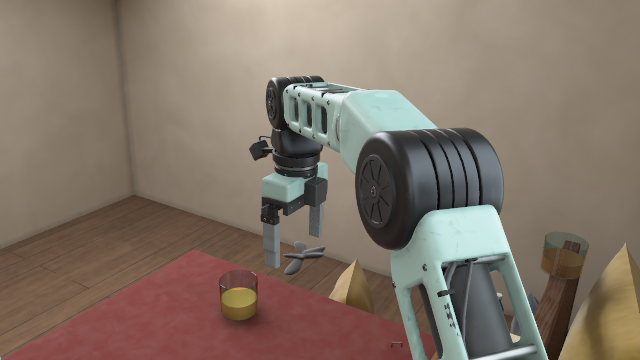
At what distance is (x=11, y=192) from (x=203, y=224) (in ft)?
3.753

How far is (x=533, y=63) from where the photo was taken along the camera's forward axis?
2396mm

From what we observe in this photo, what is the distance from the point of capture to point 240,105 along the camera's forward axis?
3316 millimetres

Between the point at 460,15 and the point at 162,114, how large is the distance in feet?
6.834

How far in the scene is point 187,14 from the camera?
10.883ft

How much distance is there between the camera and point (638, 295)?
1599mm

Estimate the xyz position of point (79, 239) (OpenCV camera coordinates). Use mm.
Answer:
(-1487, 368, 3424)

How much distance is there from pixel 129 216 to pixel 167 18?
1333mm

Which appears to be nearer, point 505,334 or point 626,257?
point 505,334

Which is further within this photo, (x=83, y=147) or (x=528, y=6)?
(x=83, y=147)

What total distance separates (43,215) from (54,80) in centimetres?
84.6

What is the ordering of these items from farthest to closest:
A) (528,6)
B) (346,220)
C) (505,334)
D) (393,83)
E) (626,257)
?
(346,220) → (393,83) → (528,6) → (626,257) → (505,334)

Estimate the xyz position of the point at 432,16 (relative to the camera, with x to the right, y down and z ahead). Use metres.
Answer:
(0.520, -0.756, 2.561)

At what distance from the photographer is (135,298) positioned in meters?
1.564

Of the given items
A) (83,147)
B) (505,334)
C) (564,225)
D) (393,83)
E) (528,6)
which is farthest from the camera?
(83,147)

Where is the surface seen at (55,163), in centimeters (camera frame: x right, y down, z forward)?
(-166.0, -10.4, 347.7)

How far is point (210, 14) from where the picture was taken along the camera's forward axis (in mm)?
3227

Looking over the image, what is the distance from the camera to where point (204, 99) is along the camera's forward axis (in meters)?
3.452

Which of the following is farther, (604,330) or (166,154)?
(166,154)

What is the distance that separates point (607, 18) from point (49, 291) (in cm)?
291.3

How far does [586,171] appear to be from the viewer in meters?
2.416

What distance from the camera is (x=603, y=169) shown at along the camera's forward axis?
237.8 centimetres

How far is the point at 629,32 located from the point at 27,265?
3.197 meters
